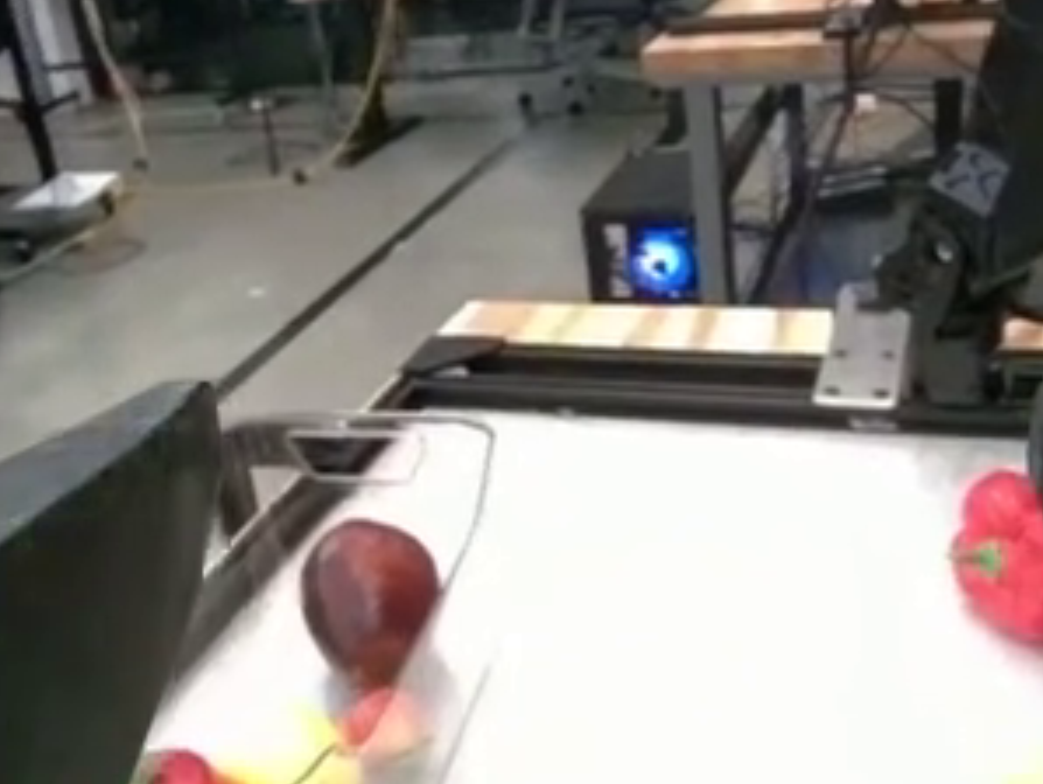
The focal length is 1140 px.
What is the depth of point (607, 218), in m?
2.310
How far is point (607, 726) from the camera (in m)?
0.496
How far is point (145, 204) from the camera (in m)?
4.326
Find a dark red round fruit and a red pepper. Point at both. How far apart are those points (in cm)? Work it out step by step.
Dark red round fruit: pixel (365, 572), depth ≈ 51.5 cm
Red pepper: pixel (1013, 572), depth ≈ 50.6 cm
Offset across the image ≈ 29.1 cm
Depth offset = 51.5 - 50.6 = 0.9 cm
Total distance = √(offset across the image² + depth offset²) = √(29.1² + 0.9²) = 29.1 cm
